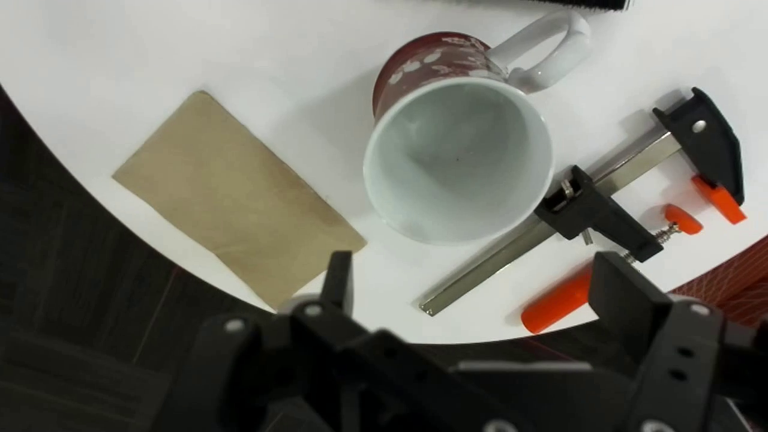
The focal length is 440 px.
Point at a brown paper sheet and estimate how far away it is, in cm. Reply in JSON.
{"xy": [204, 171], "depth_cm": 31.0}
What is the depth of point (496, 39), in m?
0.265
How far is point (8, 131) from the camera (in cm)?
104.1
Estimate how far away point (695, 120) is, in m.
0.280
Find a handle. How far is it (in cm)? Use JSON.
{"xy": [566, 297], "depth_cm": 37.2}
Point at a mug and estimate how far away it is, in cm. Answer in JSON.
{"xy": [459, 162], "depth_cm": 28.2}
